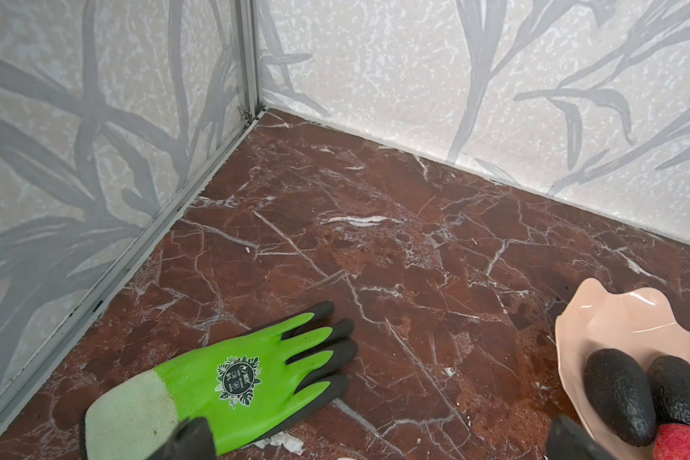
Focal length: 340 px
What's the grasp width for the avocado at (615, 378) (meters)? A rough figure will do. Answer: about 0.06 m
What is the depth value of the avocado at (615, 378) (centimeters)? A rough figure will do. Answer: about 37 cm
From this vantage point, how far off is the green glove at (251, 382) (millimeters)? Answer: about 323 mm
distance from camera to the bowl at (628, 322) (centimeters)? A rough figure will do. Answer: about 44 cm
